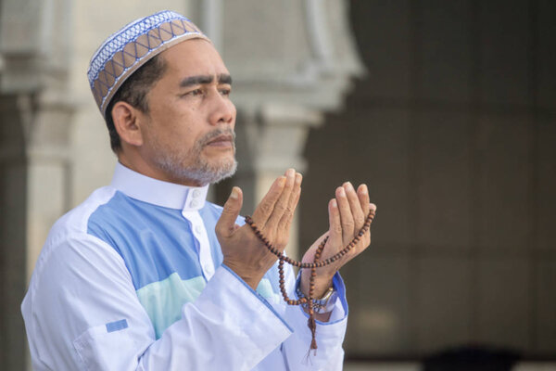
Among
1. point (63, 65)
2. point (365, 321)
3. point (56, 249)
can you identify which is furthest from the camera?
point (365, 321)

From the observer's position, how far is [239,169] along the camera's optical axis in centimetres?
1059

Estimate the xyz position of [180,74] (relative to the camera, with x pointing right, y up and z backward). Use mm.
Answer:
(-188, 213, -3516)

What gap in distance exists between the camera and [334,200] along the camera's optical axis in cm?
329

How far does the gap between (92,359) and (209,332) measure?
0.21m

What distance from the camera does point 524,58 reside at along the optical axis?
1755 cm

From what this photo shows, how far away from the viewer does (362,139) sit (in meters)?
16.9

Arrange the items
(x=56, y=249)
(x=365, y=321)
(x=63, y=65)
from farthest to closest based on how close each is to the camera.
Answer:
(x=365, y=321)
(x=63, y=65)
(x=56, y=249)

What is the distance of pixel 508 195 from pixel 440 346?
5.40 feet

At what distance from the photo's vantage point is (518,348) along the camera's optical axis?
56.9 ft

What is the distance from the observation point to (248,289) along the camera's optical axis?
3.08 m

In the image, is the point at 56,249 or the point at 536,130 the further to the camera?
the point at 536,130

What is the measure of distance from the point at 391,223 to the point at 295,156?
6.50 m

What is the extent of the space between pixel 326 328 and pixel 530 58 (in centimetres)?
1443

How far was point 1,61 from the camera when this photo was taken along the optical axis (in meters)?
10.4

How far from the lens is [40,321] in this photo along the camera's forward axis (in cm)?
325

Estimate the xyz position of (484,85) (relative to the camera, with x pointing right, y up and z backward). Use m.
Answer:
(1.96, 0.95, -17.33)

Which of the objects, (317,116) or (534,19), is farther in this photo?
(534,19)

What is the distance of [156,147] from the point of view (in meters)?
3.61

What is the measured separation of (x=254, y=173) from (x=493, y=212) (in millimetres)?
7435

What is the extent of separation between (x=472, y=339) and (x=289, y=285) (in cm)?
1351

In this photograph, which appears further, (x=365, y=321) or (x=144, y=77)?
(x=365, y=321)

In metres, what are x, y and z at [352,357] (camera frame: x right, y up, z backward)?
(0.68, -1.57, -16.72)
